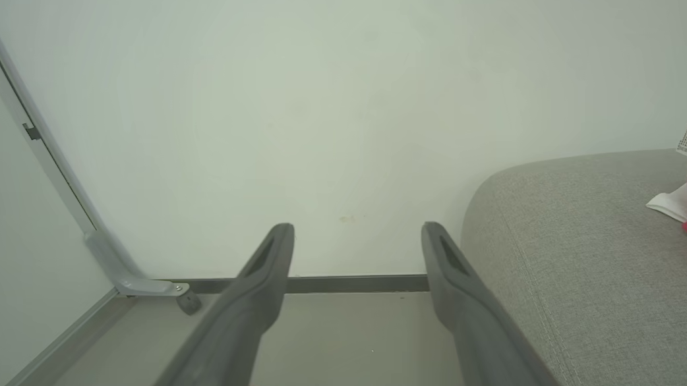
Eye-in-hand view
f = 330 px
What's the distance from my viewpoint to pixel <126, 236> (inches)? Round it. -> Its depth is about 34 in.
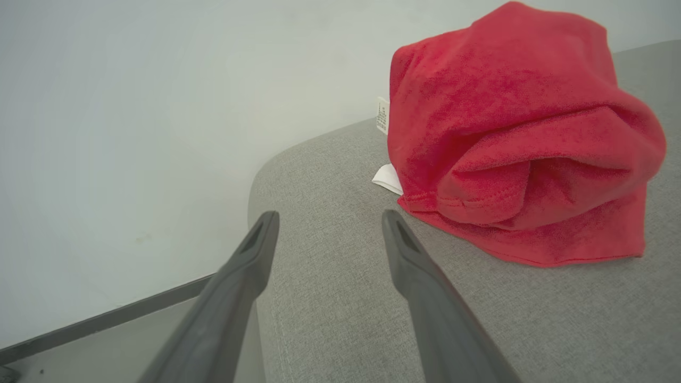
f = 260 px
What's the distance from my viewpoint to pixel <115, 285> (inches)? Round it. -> Its depth is about 23 in.
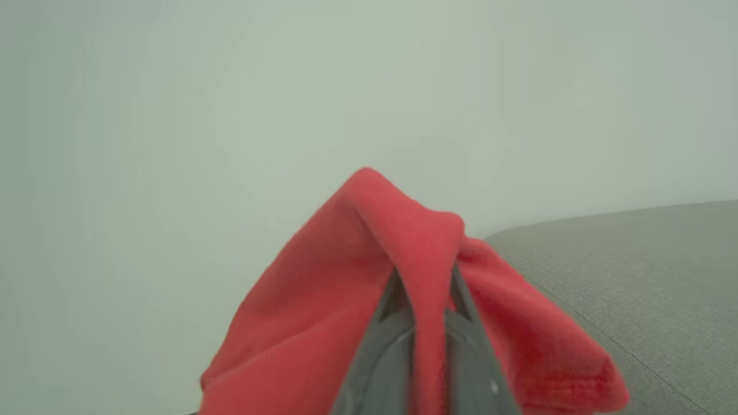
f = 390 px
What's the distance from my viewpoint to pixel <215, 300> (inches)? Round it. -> Its depth is about 23 in.
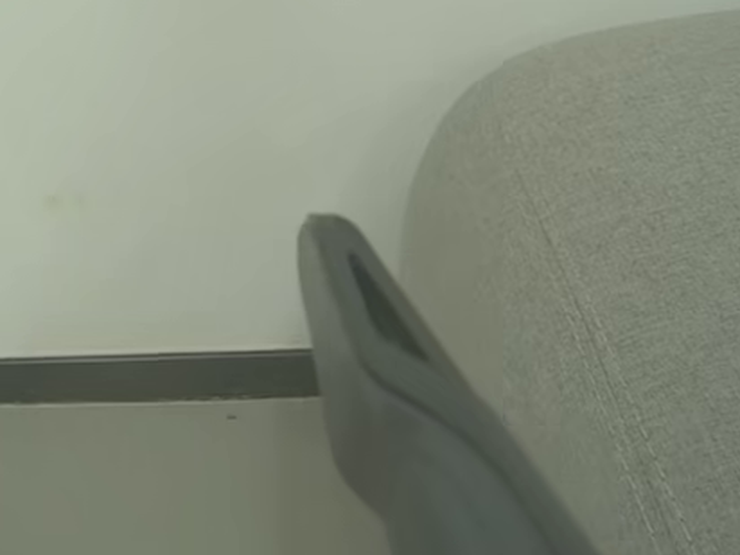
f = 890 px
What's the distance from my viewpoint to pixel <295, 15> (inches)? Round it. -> Its depth is about 21 in.
